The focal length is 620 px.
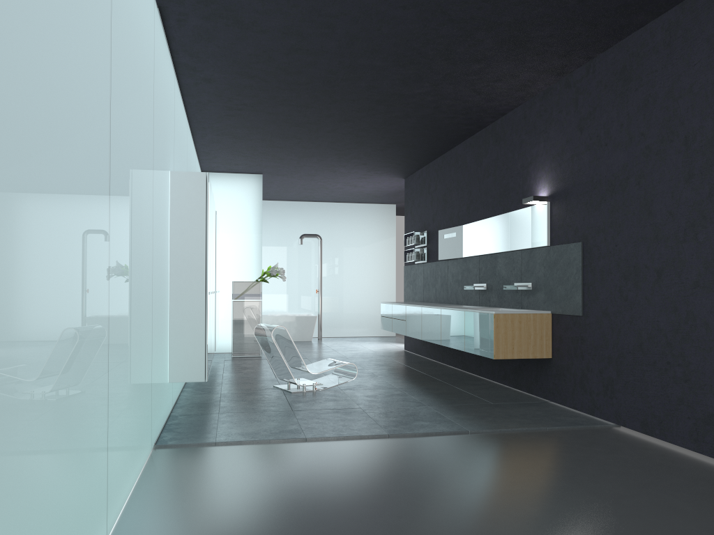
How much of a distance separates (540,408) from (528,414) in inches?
15.1

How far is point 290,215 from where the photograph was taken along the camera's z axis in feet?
55.9

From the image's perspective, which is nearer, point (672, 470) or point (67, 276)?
point (67, 276)

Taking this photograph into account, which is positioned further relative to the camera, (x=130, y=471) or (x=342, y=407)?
(x=342, y=407)

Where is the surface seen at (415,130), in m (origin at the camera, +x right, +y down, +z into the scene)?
(0.91, -2.32, 9.52)

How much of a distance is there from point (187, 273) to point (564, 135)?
4.50 metres

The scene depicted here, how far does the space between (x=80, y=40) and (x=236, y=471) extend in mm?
3135

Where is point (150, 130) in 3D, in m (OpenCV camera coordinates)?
(-1.65, -1.20, 4.93)

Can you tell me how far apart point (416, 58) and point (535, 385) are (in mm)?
4177

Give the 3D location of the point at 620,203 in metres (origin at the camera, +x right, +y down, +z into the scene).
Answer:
(2.59, -0.76, 6.06)

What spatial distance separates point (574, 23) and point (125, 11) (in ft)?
13.0

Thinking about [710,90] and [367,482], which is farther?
[710,90]

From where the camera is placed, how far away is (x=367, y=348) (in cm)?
1398

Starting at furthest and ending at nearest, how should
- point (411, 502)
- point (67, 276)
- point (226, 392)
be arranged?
1. point (226, 392)
2. point (411, 502)
3. point (67, 276)

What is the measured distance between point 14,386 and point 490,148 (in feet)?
26.9

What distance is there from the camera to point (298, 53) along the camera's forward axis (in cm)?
641

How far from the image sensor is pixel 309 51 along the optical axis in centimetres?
635

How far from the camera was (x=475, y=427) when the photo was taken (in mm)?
6000

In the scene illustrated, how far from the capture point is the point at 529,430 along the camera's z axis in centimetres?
594

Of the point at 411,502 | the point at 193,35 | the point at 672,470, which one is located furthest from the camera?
the point at 193,35

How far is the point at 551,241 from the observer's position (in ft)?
24.2

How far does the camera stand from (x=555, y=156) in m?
7.30

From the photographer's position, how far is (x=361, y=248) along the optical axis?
17.4 m
